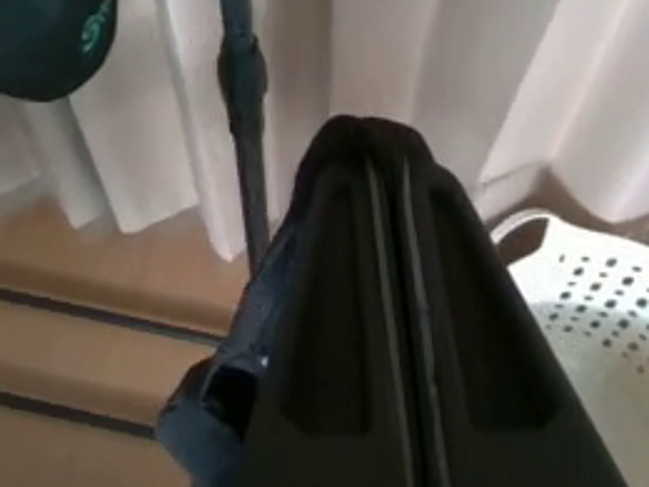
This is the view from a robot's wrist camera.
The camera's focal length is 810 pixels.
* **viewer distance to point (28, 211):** 53.6 in.
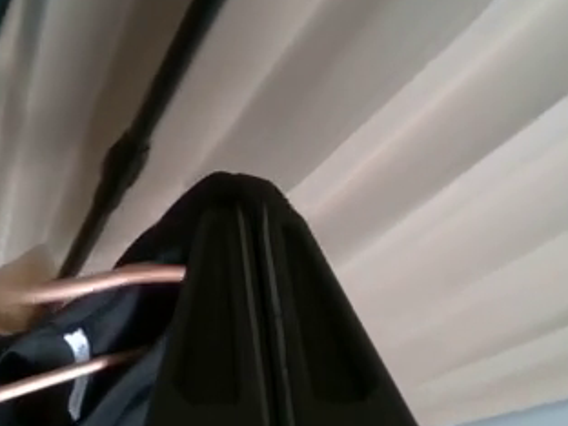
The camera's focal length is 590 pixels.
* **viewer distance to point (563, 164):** 30.6 in.
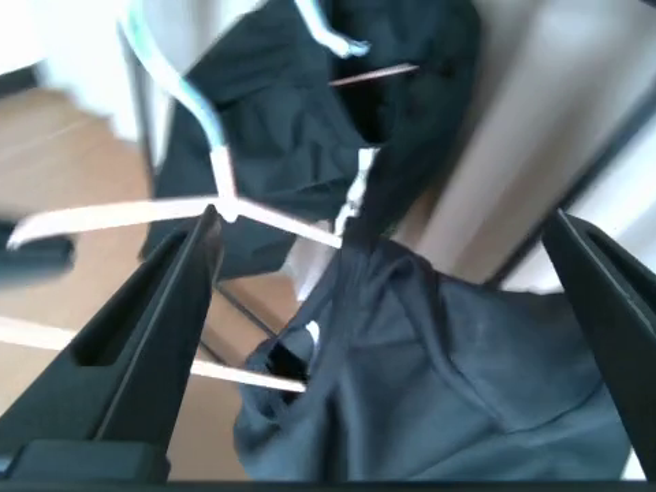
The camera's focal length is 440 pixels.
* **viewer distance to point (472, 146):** 28.0 in.
